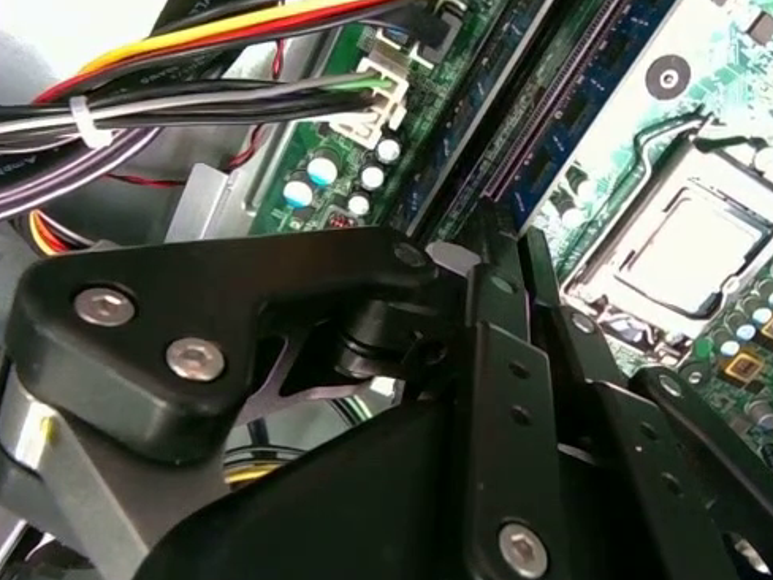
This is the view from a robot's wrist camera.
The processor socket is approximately 5.8 cm in width.
